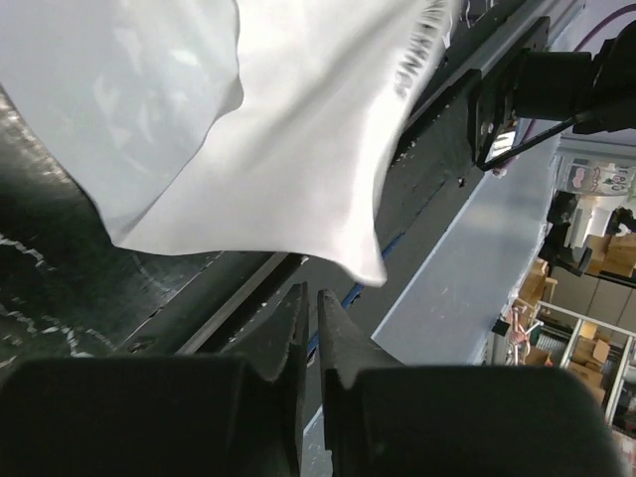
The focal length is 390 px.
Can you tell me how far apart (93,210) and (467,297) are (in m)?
0.473

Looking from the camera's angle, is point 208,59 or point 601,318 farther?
point 601,318

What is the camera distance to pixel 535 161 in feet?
1.940

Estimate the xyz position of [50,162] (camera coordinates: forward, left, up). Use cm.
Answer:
(11.6, 8.2, 2.4)

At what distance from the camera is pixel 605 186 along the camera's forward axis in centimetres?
74.8

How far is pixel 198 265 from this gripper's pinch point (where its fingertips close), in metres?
0.055

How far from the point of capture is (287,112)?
184 millimetres

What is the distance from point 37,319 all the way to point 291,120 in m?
0.131

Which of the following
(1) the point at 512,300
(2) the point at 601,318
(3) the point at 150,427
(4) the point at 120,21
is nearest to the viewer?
(3) the point at 150,427

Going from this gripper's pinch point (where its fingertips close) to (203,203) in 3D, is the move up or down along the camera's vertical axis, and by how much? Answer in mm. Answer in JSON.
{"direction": "up", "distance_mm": 36}

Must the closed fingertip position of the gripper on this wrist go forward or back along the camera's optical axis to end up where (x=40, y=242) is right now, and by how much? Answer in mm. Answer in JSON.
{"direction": "back", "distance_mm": 29}

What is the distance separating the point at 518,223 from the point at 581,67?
1.030 feet

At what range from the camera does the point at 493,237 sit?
52.2cm

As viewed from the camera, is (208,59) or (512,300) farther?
(512,300)

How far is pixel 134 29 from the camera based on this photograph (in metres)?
0.123

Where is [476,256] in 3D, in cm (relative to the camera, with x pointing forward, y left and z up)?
(48.5, -19.7, -1.9)

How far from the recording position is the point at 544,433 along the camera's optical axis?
0.099 feet

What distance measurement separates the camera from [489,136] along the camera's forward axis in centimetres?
37.7

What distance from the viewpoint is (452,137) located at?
33.2cm

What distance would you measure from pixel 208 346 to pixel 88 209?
9.2 cm

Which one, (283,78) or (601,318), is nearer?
(283,78)

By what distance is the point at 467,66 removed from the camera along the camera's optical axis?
351mm

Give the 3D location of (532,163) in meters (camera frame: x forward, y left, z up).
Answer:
(0.584, -0.323, 0.120)

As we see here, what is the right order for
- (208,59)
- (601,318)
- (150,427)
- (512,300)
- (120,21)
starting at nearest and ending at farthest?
(150,427), (120,21), (208,59), (512,300), (601,318)

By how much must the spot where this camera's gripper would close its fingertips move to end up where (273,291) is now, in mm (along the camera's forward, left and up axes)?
(63, 23, -8)

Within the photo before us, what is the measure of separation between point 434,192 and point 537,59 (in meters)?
0.172

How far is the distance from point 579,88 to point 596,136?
0.422 metres
